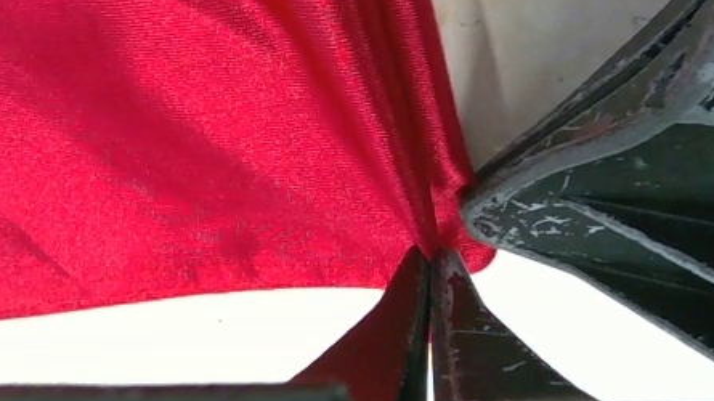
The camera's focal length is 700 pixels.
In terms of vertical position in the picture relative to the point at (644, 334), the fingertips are further up.
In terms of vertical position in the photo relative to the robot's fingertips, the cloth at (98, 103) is further up.
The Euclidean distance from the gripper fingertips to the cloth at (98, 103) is 8.5 centimeters.
